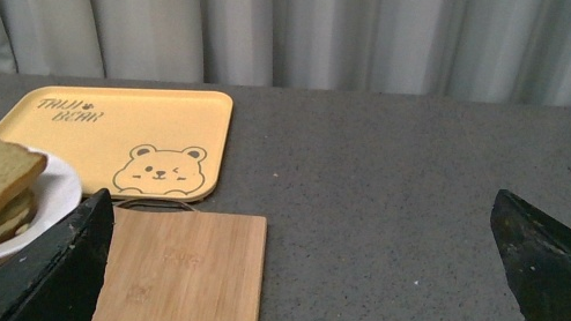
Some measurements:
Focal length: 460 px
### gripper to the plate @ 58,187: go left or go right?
left

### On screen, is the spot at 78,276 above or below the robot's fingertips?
below

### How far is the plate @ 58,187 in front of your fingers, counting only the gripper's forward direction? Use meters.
0.245 m

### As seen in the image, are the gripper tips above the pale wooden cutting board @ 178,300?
yes

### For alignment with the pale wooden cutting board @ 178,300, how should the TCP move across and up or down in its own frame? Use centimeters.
7.1 cm to the left; 26.3 cm down

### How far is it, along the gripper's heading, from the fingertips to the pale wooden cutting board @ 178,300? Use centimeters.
16.6 cm

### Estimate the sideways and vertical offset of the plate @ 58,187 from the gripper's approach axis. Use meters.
0.188 m to the left; 0.211 m down

